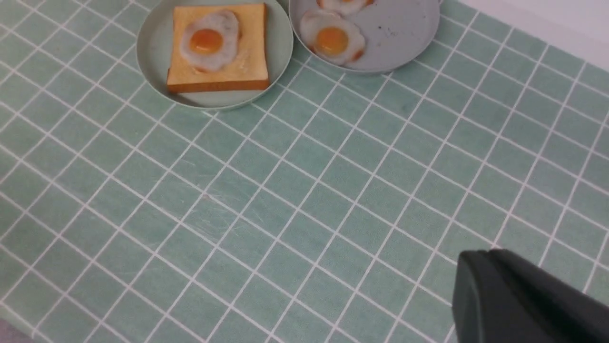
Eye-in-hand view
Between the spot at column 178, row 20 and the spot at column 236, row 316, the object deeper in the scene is the spot at column 178, row 20.
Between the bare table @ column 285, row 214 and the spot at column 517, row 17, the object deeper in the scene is the spot at column 517, row 17.
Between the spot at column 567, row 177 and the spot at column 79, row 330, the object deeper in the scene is the spot at column 567, row 177.
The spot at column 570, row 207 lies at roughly 0.47 m from the camera.
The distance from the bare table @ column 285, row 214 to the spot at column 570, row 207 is 0.31 m.
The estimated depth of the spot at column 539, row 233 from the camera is 0.46 m.
